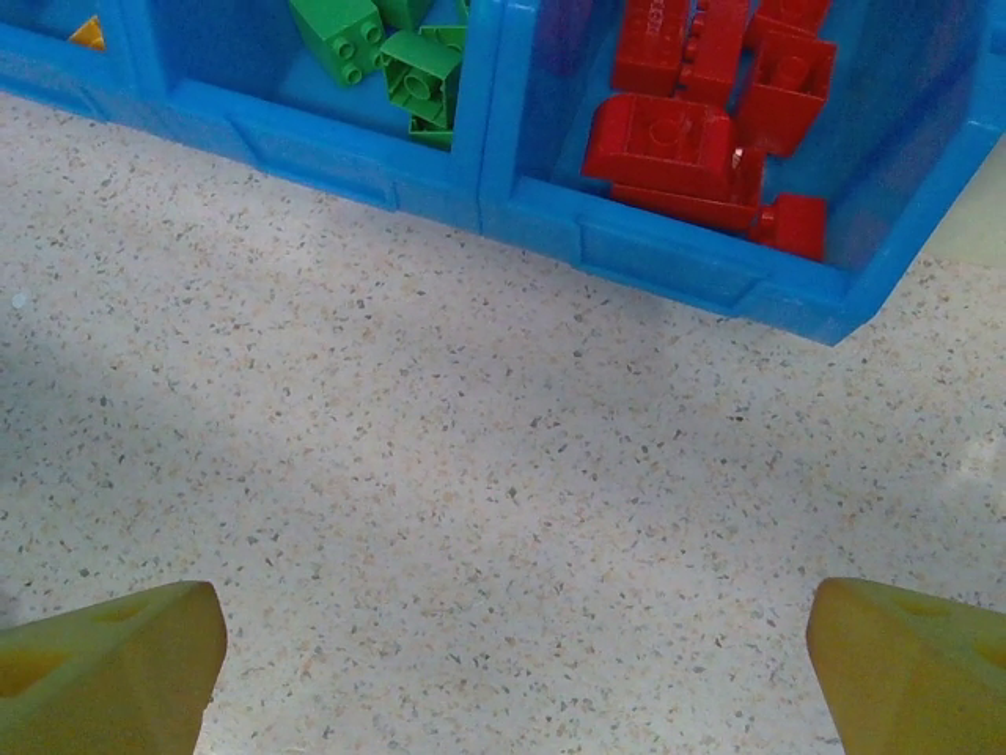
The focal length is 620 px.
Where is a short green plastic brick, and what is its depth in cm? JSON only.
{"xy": [420, 66], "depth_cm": 25.5}
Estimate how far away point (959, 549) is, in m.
0.245
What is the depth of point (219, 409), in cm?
27.3
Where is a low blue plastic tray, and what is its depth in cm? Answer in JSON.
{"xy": [217, 77], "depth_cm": 28.2}
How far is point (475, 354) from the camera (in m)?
0.277
